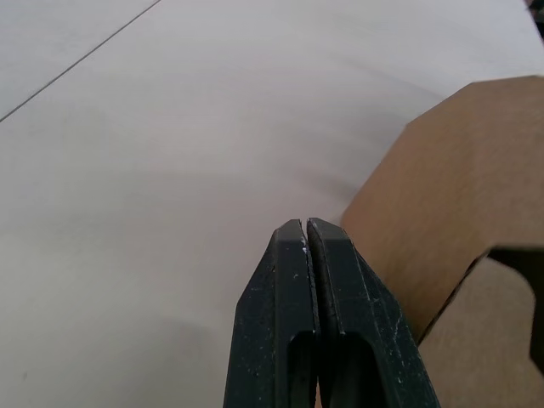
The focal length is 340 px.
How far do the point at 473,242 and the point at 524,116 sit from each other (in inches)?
1.45

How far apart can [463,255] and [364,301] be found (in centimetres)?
2.4

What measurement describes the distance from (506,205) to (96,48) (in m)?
0.23

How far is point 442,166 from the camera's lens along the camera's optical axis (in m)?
0.09

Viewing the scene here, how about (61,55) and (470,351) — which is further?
(61,55)

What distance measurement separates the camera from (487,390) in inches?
2.76

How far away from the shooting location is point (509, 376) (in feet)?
0.23

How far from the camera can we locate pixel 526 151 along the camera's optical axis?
7.4 centimetres

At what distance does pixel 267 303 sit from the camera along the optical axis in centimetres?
6.4

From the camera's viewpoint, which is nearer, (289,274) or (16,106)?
(289,274)

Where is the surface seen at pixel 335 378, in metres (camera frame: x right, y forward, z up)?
(0.011, 0.061, -0.032)

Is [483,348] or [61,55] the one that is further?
[61,55]

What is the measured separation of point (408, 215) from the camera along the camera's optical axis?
9.2 cm

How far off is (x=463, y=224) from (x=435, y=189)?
16 mm

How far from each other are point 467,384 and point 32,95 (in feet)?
0.72

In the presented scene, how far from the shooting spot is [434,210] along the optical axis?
0.267 feet

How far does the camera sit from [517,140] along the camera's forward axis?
7.7cm

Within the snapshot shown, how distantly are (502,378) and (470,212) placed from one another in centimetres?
3.6

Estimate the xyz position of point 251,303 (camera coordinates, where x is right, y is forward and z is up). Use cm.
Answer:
(-0.4, 6.4, -2.0)

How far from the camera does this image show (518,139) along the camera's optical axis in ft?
0.25

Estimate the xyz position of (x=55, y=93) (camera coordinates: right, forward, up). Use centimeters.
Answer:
(-11.7, 17.8, 5.8)
